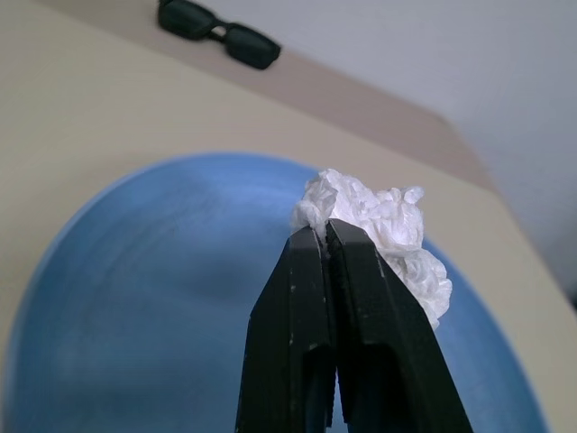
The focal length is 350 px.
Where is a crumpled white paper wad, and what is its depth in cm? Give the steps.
Pixel: (383, 221)
Opposite edges: (314, 179), (447, 272)
Apparent span = sqrt((447 - 314)^2 + (272 - 179)^2) = 162 px
Actual span ≈ 5.2 cm
Depth = focal length * actual span / apparent span = 350 * 5.2 / 162 = 11.2 cm
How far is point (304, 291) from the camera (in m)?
0.066
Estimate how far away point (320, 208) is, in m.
0.106
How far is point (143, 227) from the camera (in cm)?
16.1
